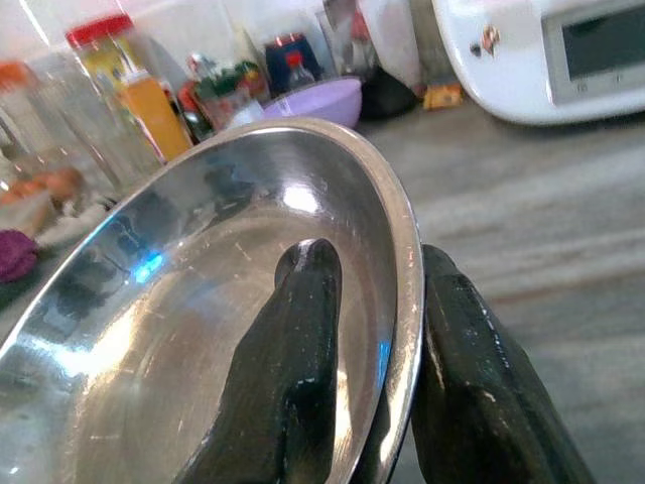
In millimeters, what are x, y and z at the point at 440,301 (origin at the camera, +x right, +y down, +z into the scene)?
(21, 12, 73)

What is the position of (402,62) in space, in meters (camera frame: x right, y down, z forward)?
(0.105, -0.234, 0.550)

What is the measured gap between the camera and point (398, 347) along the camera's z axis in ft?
0.222

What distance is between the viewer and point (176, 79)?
2.270 feet

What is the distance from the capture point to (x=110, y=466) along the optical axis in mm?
143

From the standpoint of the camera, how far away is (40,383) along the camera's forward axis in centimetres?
16.2

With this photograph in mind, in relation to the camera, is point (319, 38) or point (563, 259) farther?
point (319, 38)

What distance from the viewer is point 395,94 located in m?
0.529

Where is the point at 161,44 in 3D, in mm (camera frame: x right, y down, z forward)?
(-268, -315, 673)

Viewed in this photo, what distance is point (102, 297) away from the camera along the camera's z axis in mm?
181

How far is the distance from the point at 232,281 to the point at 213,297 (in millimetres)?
11

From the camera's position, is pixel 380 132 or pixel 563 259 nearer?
pixel 563 259

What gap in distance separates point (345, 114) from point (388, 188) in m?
0.419

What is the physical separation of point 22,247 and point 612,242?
1.782 ft

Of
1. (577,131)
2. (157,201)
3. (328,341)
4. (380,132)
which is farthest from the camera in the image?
(380,132)

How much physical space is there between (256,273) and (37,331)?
0.094 m

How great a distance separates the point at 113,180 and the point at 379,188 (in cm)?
66.1

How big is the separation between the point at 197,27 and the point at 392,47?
0.318 metres

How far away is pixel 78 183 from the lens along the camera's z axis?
707mm

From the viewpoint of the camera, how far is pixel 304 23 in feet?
1.931

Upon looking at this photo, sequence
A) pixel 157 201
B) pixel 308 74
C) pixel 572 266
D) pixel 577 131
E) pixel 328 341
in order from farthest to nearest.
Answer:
pixel 308 74 → pixel 577 131 → pixel 572 266 → pixel 157 201 → pixel 328 341

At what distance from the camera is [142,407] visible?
156 mm

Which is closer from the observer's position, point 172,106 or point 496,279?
point 496,279
